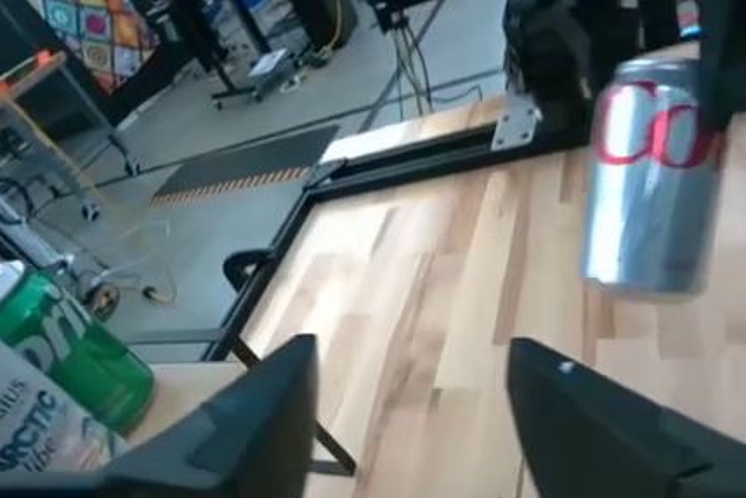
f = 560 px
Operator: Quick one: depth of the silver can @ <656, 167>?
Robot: 27.4 cm
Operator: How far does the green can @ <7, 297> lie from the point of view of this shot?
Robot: 32.0 cm
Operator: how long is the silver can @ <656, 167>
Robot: 11.6 cm
